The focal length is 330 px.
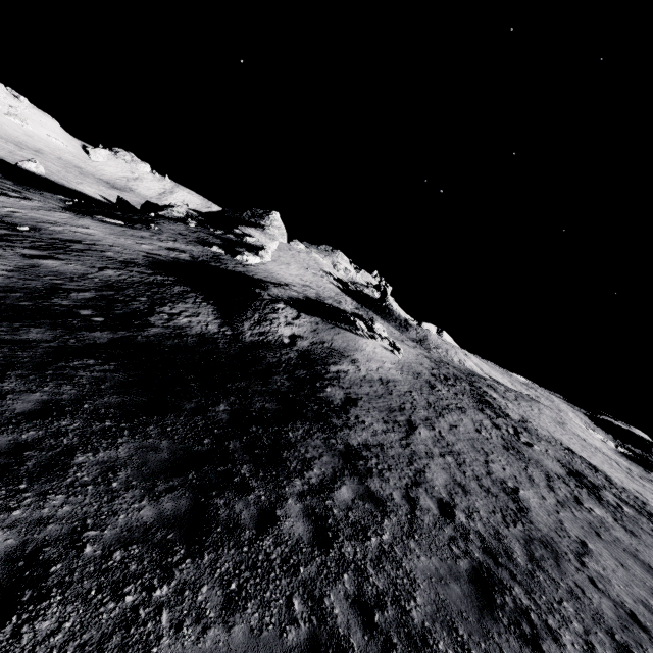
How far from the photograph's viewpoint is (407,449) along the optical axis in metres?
11.4

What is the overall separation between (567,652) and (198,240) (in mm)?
49224

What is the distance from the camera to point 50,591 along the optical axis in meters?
3.41

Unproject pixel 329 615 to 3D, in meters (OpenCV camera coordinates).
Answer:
(0.03, 3.81, 4.30)

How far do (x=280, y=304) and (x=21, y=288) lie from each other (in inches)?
571

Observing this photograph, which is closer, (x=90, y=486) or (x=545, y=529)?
(x=90, y=486)

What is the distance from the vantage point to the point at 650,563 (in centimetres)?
997

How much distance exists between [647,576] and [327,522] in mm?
9894

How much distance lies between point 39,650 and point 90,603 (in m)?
0.52

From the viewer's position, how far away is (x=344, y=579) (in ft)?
16.4

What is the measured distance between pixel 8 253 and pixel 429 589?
2403cm

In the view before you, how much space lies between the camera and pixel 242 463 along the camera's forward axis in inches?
278

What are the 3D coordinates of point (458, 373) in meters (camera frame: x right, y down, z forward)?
(13.08, 4.70, 32.31)

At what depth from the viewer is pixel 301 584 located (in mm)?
4629

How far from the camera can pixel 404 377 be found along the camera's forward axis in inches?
874

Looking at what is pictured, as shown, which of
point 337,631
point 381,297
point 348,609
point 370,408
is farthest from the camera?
point 381,297

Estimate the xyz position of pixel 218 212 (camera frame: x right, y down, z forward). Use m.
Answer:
(-23.92, -25.28, 72.56)

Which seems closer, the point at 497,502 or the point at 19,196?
the point at 497,502

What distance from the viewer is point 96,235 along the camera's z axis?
2864 cm

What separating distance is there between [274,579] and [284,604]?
37 centimetres

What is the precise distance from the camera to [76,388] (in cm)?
789

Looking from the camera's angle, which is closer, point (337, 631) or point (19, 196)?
point (337, 631)

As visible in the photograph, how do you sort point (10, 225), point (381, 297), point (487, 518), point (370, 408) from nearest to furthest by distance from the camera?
point (487, 518) < point (370, 408) < point (10, 225) < point (381, 297)
